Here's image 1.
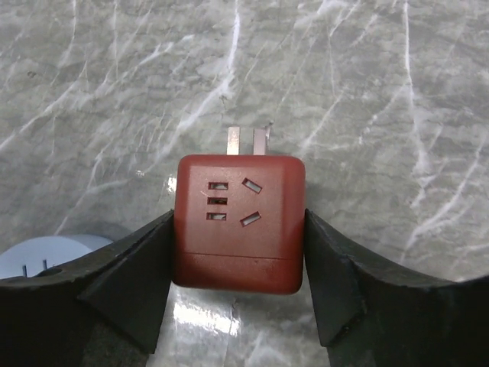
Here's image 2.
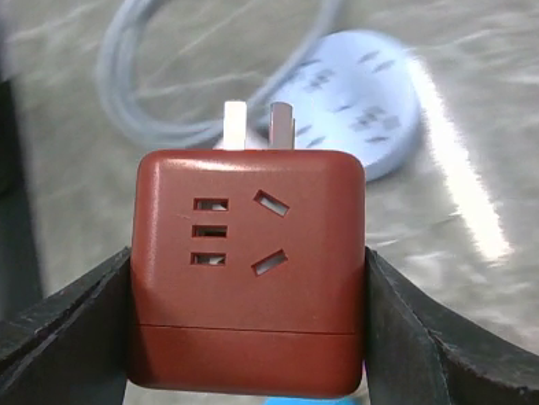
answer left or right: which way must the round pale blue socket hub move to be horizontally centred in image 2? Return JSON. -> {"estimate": "left"}
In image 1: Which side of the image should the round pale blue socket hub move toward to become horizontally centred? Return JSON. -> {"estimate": "right"}
